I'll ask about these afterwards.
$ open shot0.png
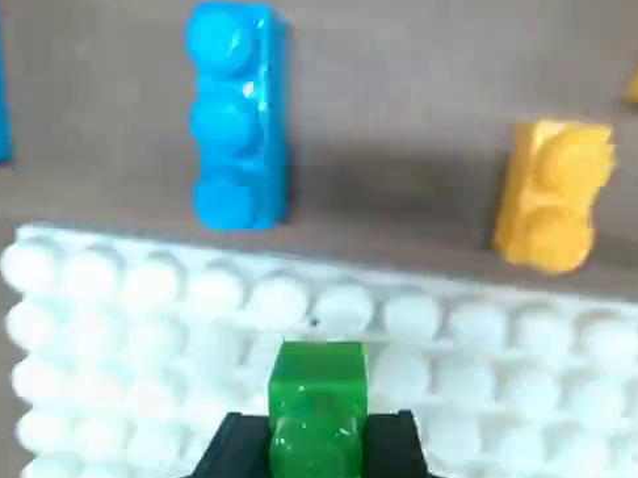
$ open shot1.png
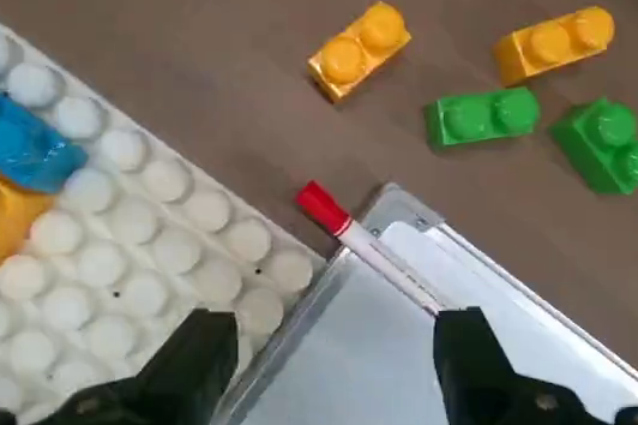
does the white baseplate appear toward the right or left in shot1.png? left
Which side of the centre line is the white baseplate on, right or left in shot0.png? right
